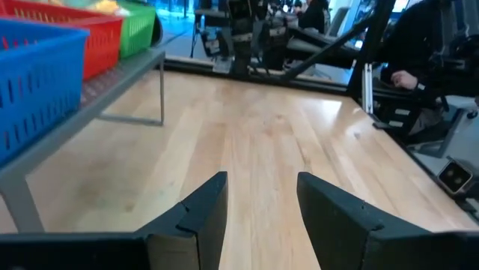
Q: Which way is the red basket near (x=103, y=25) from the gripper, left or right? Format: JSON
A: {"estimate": "left"}
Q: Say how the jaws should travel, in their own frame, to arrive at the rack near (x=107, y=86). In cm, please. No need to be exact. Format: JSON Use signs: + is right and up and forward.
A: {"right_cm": -14, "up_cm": 2, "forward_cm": 14}
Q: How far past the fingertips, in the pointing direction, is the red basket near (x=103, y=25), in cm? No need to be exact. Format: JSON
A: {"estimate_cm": 18}
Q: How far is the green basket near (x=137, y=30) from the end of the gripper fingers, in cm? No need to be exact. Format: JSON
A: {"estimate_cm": 32}
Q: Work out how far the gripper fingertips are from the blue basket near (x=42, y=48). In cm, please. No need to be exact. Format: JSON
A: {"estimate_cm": 14}
